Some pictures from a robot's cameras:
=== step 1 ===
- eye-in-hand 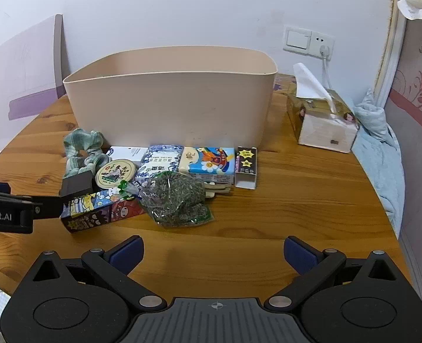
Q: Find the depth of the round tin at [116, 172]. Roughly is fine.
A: 25 cm
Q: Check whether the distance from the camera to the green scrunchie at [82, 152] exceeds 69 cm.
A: No
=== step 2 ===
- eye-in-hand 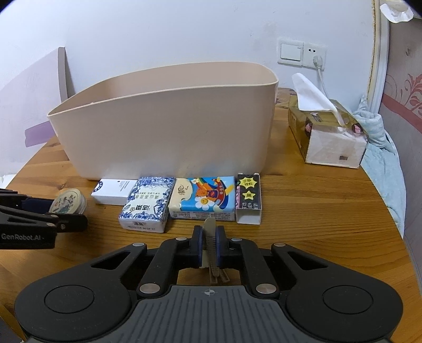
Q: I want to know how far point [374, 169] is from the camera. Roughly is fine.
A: 36 cm
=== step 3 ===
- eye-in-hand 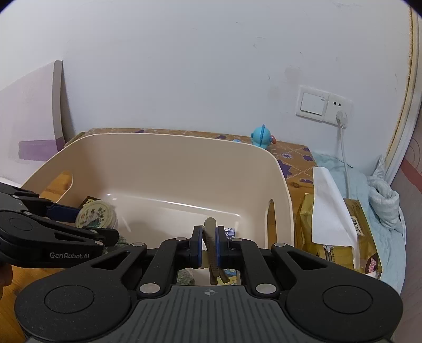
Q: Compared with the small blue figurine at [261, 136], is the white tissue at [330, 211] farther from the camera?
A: No
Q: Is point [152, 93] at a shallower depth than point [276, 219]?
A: No
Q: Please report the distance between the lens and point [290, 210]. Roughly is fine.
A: 15 cm
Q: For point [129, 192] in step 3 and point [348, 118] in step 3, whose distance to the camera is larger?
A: Point [348, 118] in step 3
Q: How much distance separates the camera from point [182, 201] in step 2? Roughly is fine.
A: 19 cm
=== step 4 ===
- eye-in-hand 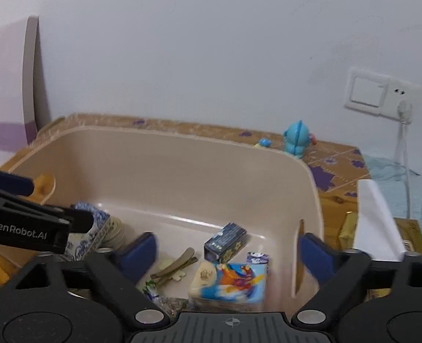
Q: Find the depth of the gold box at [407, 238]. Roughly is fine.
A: 22 cm
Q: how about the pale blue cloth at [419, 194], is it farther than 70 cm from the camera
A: No
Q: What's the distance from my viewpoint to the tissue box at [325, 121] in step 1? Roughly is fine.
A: 30 cm
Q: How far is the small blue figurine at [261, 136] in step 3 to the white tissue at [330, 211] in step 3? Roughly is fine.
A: 27 cm
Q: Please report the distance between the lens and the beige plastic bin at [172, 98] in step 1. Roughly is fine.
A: 24 cm
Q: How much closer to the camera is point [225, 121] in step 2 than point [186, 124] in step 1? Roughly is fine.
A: 9 cm
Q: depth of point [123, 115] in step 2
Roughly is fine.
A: 17 cm
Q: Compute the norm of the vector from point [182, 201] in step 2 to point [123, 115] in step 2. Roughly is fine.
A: 10 cm
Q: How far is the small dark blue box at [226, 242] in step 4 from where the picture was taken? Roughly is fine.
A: 29 cm
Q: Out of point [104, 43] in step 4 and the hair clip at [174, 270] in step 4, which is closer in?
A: The hair clip at [174, 270] in step 4
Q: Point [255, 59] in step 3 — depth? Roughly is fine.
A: 42 cm
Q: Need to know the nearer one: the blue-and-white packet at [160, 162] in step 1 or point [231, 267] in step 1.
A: Point [231, 267] in step 1
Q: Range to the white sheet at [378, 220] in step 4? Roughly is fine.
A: 25 cm
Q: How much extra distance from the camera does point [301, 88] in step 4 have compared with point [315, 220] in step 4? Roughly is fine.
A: 33 cm
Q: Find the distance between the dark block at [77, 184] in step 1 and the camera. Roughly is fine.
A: 21 cm
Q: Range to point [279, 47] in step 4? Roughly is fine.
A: 50 cm
